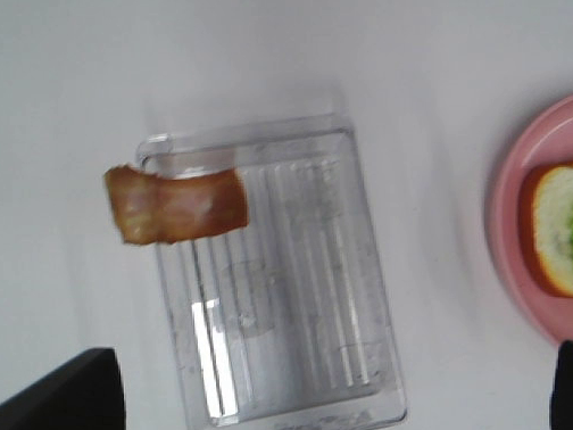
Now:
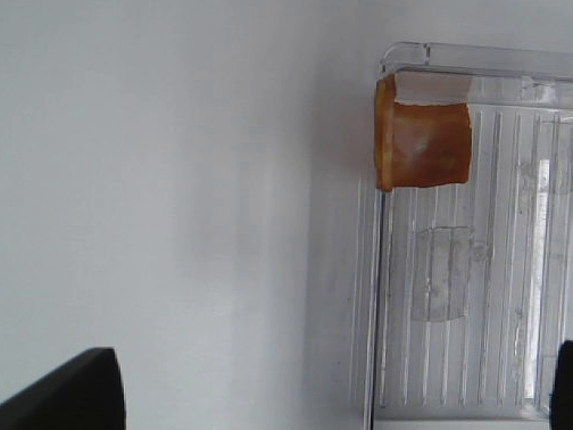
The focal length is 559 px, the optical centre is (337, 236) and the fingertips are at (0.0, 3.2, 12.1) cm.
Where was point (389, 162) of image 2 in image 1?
[138, 224]
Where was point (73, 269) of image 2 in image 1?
out of view
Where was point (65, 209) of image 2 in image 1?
out of view
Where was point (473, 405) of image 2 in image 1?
[295, 396]
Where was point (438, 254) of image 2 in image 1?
[240, 284]
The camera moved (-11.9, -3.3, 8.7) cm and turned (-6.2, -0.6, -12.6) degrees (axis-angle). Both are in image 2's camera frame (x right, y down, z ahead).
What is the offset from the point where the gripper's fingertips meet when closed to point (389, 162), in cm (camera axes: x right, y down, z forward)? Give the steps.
Same point in image 1: (138, 224)
Lens distortion: small
With the camera's turn undone = (138, 224) rotated by (6.2, 0.6, 12.6) degrees = (156, 121)
Parallax in x = 156 - 389 = -233 px
Pixels from centre = 156 - 337 = -181 px
Depth = (focal length · move right - pixels from centre · move ahead) / parallax = (559 · (-11.9) - (-181) · 8.7) / (-233) = (-6652.1 - (-1574.7)) / (-233) = -5077.4 / (-233) = 21.8 cm
Right of the camera = (x - centre x) · depth / focal length = (389 - 337) · 21.8 / 559 = 2.0 cm
Down from the camera = (y - centre y) · depth / focal length = (162 - 236) · 21.8 / 559 = -2.9 cm
From the fingertips = (right, down, depth) - fingertips = (2.0, -2.9, 21.8) - (0.0, 3.2, 12.1) = (2.0, -6.1, 9.7) cm
Between the fingers? no
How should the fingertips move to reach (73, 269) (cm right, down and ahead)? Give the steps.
Same point in image 1: out of view, so can't triangulate
Depth ≈ 28.1 cm
Right of the camera ≈ -13.1 cm
Down from the camera ≈ 1.6 cm
From the fingertips = (right, down, depth) - fingertips = (-13.1, 1.6, 28.1) - (0.0, 3.2, 12.1) = (-13.1, -1.6, 16.0) cm
Between the fingers? no
